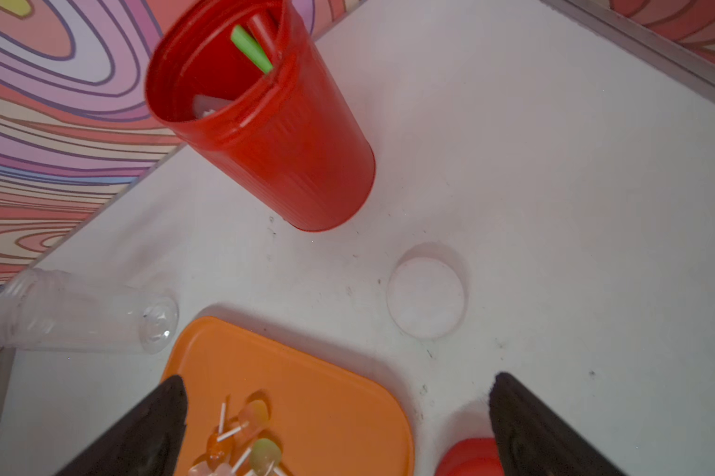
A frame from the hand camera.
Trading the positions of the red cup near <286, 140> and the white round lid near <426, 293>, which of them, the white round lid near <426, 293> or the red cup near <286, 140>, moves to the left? The white round lid.
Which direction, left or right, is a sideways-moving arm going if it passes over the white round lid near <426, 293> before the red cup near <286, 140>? Left.
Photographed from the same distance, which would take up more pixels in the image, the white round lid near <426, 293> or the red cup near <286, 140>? The red cup.
